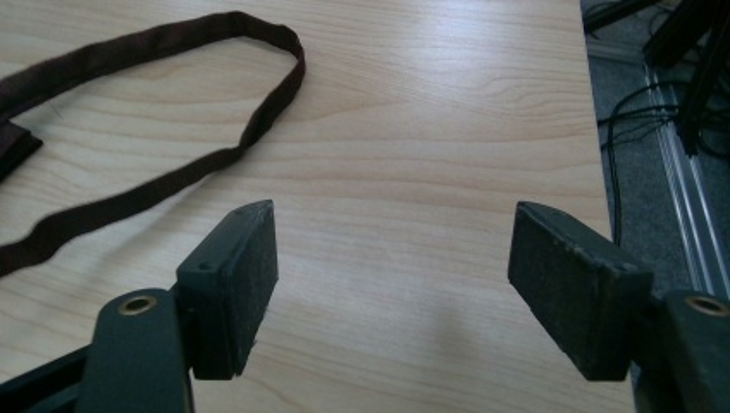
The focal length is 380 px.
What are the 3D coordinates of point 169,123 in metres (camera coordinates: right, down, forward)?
(-0.087, -0.037, 0.167)

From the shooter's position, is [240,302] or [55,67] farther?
[55,67]

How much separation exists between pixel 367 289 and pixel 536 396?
65mm

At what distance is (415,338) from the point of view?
128 mm

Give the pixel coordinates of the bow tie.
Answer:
(160, 43)

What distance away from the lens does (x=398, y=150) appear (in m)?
0.16

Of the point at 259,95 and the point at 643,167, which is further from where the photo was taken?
the point at 643,167

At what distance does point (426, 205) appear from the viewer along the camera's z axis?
0.15m

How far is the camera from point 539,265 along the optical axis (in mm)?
87

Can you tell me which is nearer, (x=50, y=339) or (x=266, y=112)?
(x=50, y=339)

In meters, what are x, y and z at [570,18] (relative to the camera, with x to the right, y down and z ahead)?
(0.118, -0.108, 0.212)

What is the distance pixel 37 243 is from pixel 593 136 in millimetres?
233

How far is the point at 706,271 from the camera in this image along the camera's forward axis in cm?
84.9

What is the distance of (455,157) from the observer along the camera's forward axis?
0.535ft

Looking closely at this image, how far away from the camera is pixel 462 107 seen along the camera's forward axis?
177mm

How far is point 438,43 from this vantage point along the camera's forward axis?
19.7cm

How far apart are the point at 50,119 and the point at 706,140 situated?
1390mm

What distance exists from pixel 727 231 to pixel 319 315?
1175 millimetres
